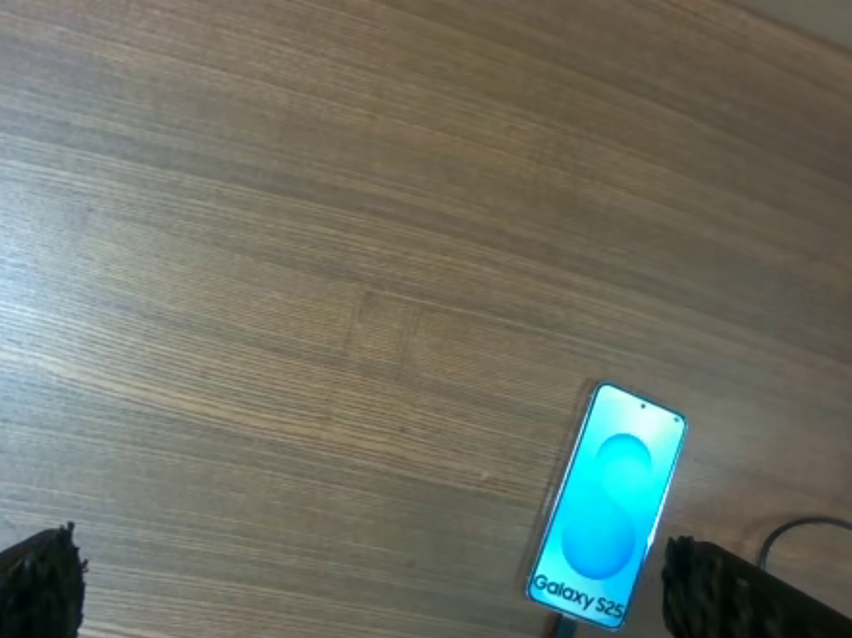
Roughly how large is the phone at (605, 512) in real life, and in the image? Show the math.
Actual size ≈ 14.5 cm
Endpoints: (571, 616), (643, 400)
Size in the image = √((643 - 571)² + (616 - 400)²) = 228 px
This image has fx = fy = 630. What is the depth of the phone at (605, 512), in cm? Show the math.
Depth = focal length · actual size / size in the image = 630 · 14.5 / 228 = 40.1 cm
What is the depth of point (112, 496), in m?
0.349
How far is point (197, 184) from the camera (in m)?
0.373
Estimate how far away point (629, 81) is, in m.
0.438
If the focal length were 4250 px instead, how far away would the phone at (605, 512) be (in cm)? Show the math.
Depth = focal length · actual size / size in the image = 4250 · 14.5 / 228 = 270.3 cm
